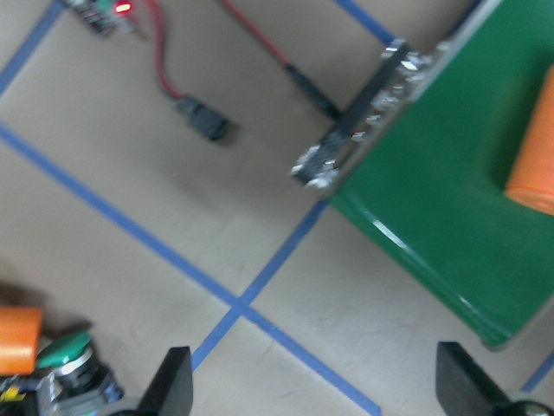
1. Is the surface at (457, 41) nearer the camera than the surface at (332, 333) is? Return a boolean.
true
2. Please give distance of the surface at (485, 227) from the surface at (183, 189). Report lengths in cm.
21.2 cm
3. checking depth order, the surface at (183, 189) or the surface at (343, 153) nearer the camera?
the surface at (343, 153)
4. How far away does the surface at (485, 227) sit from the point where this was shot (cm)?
25.1 cm
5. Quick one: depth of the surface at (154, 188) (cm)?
30.7 cm
